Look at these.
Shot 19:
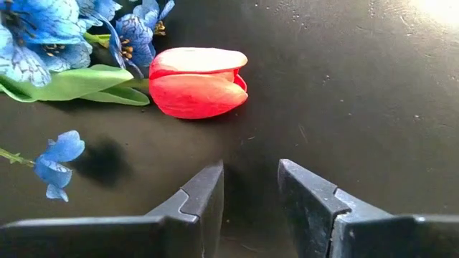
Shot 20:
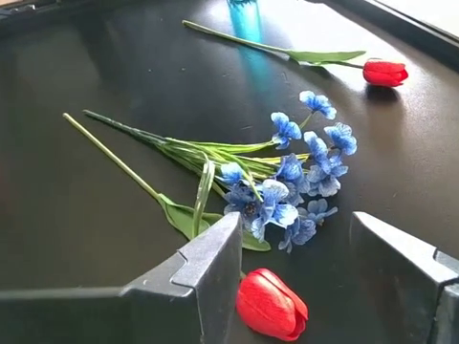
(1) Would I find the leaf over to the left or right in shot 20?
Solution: right
